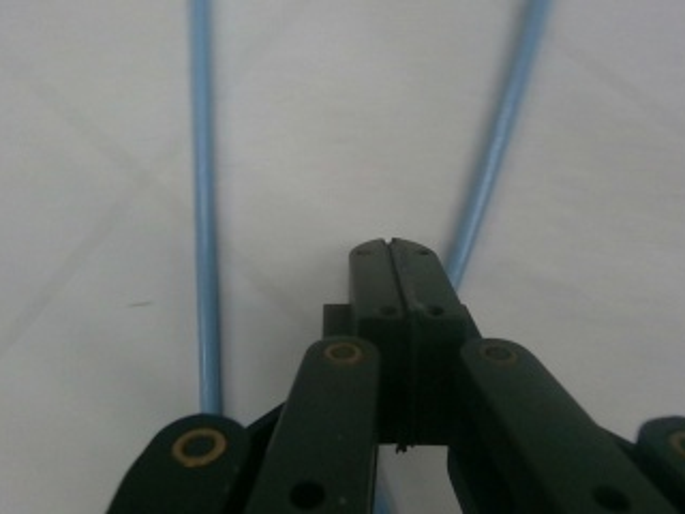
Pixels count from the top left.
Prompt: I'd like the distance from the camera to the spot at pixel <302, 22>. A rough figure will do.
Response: 12 centimetres

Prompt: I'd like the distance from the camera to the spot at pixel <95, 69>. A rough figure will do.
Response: 12 centimetres

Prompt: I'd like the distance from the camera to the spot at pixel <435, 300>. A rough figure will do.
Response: 8 centimetres

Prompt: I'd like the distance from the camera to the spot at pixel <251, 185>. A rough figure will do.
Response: 12 centimetres

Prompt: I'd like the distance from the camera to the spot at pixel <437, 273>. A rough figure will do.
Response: 9 centimetres

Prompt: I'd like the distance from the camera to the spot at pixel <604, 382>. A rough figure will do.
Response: 10 centimetres

